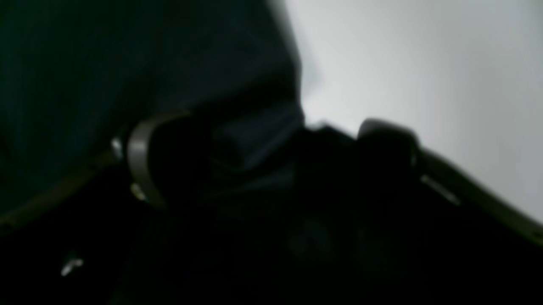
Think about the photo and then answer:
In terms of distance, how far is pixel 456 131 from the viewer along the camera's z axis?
0.13 metres

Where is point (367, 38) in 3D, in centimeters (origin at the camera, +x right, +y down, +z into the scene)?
(5.3, -6.4, 12.9)

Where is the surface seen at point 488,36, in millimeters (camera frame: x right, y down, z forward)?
(123, -66, 130)

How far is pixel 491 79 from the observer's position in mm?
128

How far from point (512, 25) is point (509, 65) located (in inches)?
0.94

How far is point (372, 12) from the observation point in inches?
5.11

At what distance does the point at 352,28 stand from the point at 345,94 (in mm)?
38

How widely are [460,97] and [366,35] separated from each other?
0.06m

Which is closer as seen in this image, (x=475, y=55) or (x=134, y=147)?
(x=134, y=147)

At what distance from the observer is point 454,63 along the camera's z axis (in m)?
0.13

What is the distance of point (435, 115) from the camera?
12.7 cm

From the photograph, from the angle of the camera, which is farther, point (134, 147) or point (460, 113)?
point (460, 113)

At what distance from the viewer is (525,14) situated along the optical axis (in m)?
0.13

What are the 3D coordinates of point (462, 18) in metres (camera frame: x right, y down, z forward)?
(0.108, -0.076, 0.130)

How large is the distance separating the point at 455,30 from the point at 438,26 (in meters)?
0.01

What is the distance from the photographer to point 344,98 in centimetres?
12.7

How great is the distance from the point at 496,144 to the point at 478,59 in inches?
1.90

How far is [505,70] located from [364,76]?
0.263ft

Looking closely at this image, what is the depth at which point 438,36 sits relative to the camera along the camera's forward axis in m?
0.13

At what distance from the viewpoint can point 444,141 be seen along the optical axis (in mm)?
126
